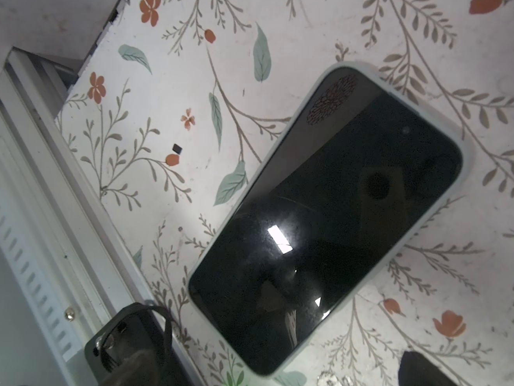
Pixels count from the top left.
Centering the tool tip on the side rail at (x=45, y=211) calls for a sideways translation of 18.7 cm left.
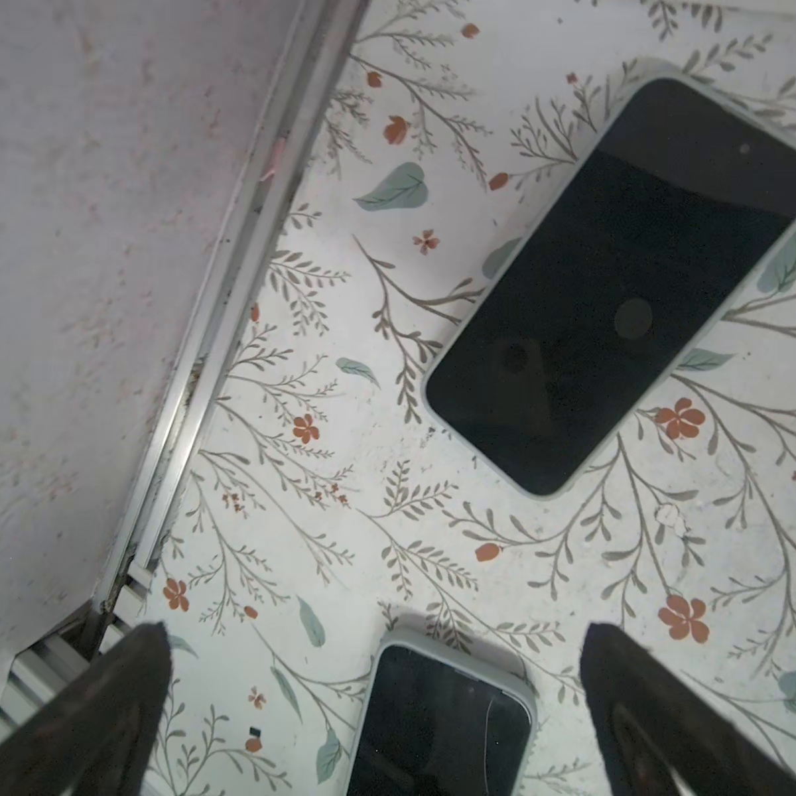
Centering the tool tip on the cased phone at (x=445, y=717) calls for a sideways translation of 3.3 cm right.
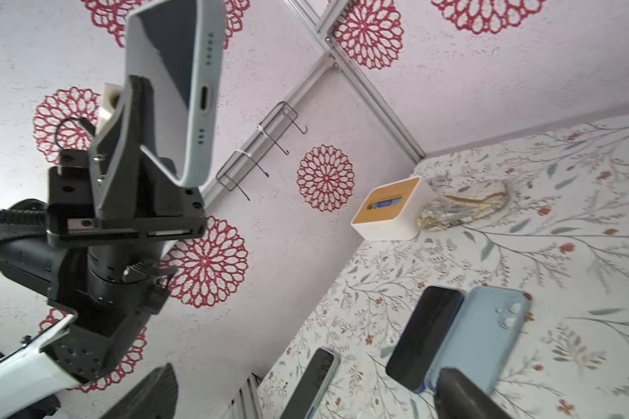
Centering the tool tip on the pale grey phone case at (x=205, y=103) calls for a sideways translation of 3.8 cm left.
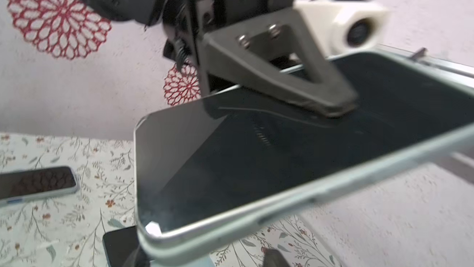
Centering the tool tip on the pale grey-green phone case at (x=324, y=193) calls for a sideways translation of 4.2 cm right.
